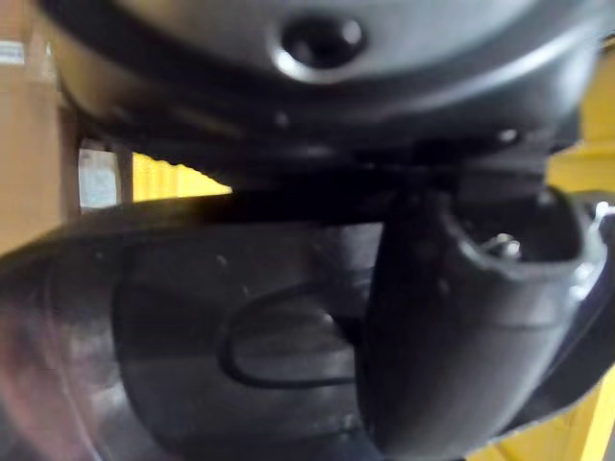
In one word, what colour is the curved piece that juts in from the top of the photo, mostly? Black
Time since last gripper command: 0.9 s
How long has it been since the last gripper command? It has been 0.9 seconds since the last gripper command.
At what distance from the camera does the point at [600, 32] appear? [cm] 3.8cm
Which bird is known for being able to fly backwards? the hummingbird
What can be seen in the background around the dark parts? There are bright yellow surfaces on the right and behind, and something brown like cardboard on the left.
Report the depth value at the housing at [193, 326]. [cm] 9.3cm
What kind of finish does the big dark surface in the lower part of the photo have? smooth and shiny
I want to know how far the point at [264, 284] is from the camera. [cm] 9.0cm
